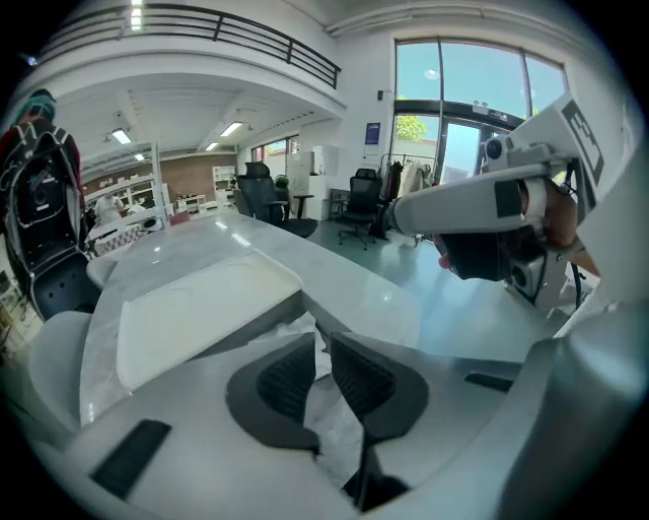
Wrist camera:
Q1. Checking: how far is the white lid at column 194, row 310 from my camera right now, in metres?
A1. 0.153 m

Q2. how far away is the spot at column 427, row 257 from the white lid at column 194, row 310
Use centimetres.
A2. 270.1 cm

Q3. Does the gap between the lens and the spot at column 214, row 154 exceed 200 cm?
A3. yes

